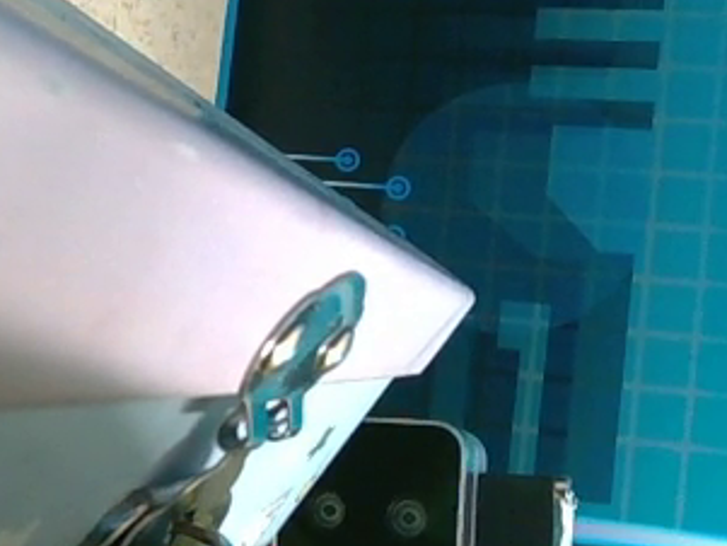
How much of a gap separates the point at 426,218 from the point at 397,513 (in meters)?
0.516

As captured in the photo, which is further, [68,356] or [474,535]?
[474,535]

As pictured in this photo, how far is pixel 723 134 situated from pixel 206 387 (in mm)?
682

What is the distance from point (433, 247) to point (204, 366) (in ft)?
2.082

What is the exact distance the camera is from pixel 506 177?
71.2 centimetres

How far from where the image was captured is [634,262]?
0.696m

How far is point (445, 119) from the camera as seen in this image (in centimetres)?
72.1

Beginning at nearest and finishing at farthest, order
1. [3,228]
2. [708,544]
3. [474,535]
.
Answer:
[3,228] < [474,535] < [708,544]

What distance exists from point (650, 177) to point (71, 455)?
0.678m

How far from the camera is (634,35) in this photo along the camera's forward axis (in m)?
0.718

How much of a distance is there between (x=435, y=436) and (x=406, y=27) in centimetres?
56.8

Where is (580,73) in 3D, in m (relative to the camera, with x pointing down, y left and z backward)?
(-0.140, -0.151, -0.718)

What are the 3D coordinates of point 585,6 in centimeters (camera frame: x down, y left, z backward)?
(-18.9, -15.4, -72.4)

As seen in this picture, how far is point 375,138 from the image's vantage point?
723mm

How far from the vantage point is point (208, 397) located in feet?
0.268

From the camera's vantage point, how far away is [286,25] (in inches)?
29.08

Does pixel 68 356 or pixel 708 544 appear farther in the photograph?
pixel 708 544

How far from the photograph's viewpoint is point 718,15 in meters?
0.715

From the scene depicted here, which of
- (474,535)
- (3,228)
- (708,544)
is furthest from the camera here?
(708,544)

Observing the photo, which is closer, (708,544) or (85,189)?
(85,189)

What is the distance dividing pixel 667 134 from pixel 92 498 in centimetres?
68.5

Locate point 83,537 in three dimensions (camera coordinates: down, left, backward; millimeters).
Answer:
(22, 23, -73)

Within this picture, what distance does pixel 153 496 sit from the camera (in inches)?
3.17
